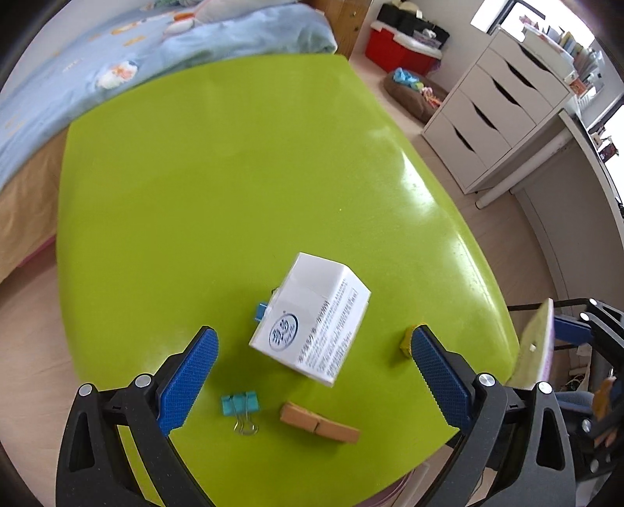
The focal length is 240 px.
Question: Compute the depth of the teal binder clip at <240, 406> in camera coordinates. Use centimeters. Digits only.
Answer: 13.6

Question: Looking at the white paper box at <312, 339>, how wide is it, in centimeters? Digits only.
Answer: 5.7

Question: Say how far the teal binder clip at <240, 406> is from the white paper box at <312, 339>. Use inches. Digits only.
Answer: 3.0

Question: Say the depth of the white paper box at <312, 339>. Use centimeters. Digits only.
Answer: 11.9

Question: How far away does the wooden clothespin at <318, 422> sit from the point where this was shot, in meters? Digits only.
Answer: 0.139

